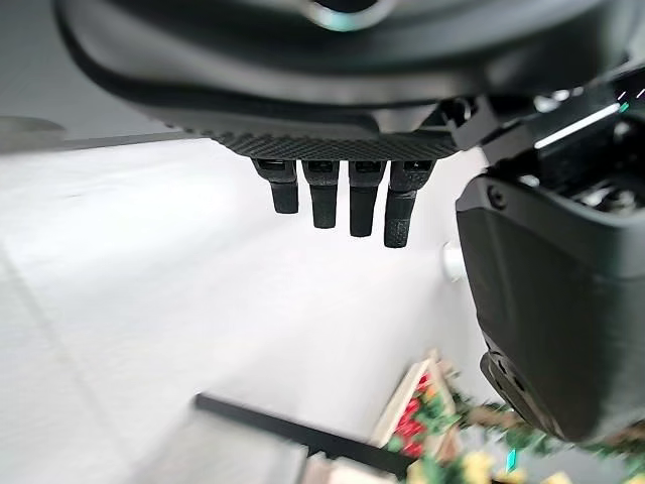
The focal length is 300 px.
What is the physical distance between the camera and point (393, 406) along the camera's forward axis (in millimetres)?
1138

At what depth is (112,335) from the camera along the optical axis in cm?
51.5

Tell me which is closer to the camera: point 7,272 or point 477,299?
point 477,299

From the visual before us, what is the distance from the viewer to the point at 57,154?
47.3 centimetres

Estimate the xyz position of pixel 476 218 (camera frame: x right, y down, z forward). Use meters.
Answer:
(0.033, -0.008, 0.072)

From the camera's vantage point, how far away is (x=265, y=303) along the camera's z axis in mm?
772

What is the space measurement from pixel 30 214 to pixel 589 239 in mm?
647

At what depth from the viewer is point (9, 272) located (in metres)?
0.428

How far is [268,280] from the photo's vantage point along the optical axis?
791 mm

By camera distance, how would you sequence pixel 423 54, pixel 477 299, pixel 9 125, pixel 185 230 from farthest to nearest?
pixel 185 230
pixel 9 125
pixel 477 299
pixel 423 54

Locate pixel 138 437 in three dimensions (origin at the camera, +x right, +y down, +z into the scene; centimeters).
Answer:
(-34.2, 32.0, 52.1)

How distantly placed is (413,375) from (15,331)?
1188 millimetres

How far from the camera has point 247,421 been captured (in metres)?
0.470

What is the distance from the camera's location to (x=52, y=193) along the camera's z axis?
47.8cm

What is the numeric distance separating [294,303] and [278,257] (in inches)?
5.33

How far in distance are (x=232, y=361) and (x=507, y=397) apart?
68.0cm

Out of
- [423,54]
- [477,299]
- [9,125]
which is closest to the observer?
[423,54]

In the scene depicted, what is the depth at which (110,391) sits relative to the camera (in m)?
0.501

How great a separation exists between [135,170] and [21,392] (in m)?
0.390

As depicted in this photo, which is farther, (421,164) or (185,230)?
(185,230)

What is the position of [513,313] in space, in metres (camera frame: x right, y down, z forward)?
(0.042, 0.015, 0.073)

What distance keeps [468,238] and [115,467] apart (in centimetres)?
67.3

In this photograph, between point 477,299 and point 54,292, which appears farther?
point 54,292
